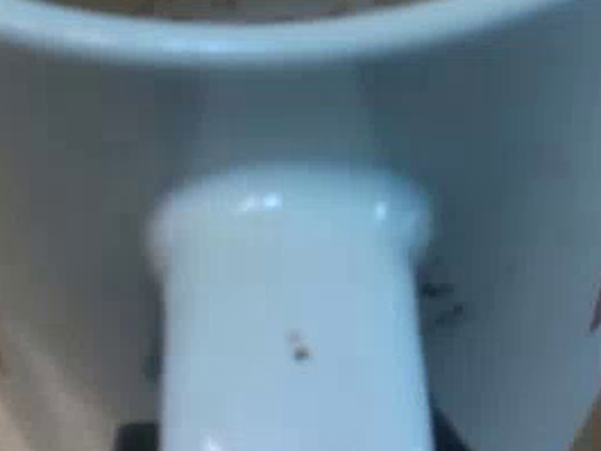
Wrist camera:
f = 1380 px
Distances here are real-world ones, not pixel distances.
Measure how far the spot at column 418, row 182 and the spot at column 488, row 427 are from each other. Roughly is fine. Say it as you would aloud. forty-four millimetres
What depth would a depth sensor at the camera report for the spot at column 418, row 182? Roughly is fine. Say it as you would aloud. ninety-six millimetres
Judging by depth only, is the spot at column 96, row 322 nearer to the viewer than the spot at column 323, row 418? no
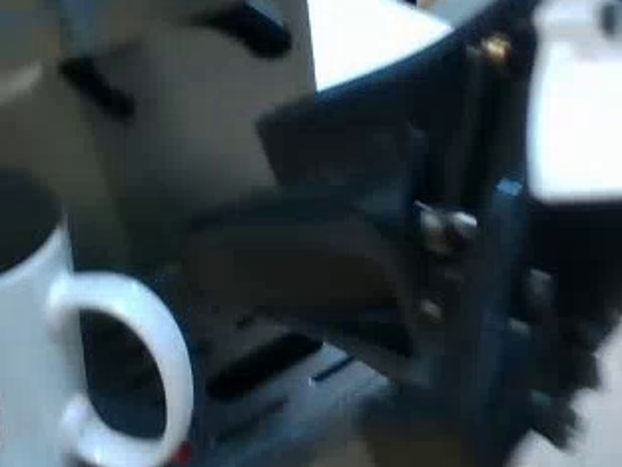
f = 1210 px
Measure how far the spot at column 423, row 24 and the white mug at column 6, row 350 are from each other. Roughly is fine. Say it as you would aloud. five hundred seventy-four millimetres
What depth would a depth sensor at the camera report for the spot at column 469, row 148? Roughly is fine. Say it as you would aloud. two hundred thirty-nine millimetres
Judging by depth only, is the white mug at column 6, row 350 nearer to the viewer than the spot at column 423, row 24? yes
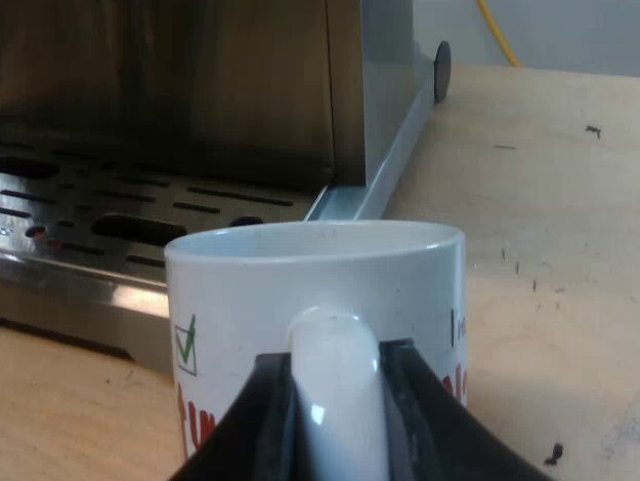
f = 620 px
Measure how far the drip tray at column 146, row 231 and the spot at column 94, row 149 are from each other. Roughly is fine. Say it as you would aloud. ninety-six millimetres
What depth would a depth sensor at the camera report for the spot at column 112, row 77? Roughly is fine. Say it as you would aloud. three hundred eighty-one millimetres
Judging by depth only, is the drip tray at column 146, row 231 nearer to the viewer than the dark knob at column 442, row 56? yes
